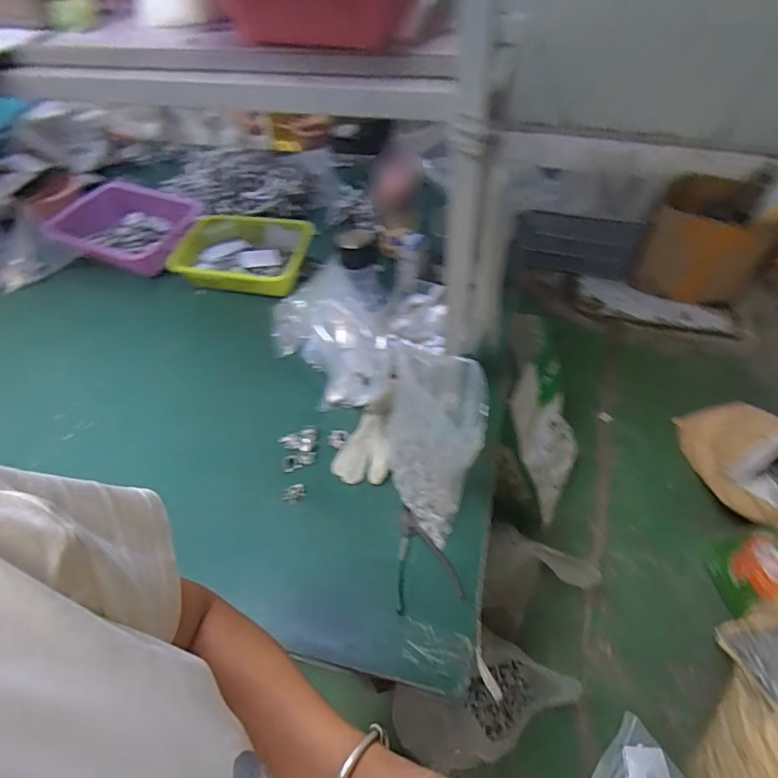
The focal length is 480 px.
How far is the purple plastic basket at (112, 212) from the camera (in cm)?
111.2
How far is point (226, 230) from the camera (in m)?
1.002
